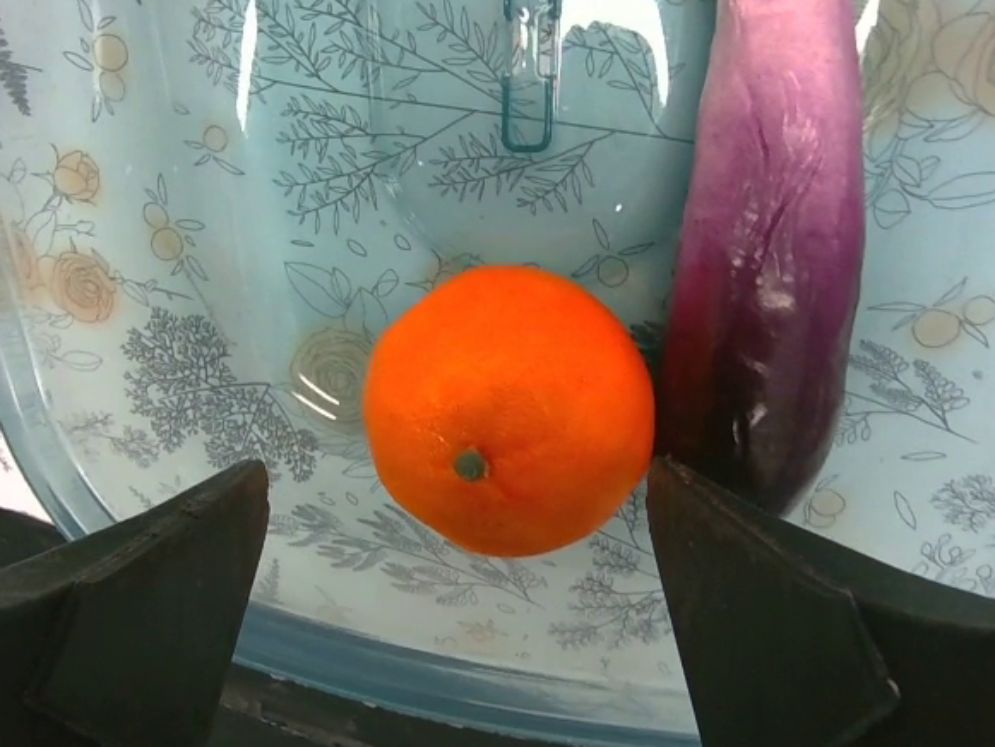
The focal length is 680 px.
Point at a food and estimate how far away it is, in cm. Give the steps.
Location: (509, 389)
Edge pixels: (408, 311), (611, 515)
Apparent span = sqrt((611 - 408)**2 + (515 - 311)**2) = 288 px
Physical span ~ 6.8 cm
Depth = focal length * physical span / apparent span = 680 * 6.8 / 288 = 16.1 cm
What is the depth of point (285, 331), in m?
0.232
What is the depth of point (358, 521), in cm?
25.4
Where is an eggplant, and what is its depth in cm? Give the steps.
Location: (773, 235)
Edge pixels: (684, 224), (862, 250)
Apparent span = sqrt((862 - 684)**2 + (250 - 224)**2) = 180 px
Physical span ~ 3.8 cm
Depth = focal length * physical span / apparent span = 680 * 3.8 / 180 = 14.4 cm
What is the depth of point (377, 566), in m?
0.259
